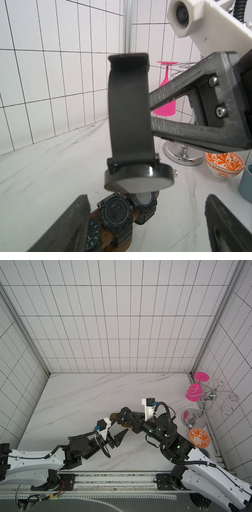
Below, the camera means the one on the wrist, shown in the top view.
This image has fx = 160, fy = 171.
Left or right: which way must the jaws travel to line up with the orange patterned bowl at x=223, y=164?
Right, I think.
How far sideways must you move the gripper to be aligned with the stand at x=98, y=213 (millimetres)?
That's 69 mm left.
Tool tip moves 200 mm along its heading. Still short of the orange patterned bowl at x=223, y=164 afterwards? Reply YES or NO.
YES
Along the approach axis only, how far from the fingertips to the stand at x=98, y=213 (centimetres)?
9 cm from the fingertips.
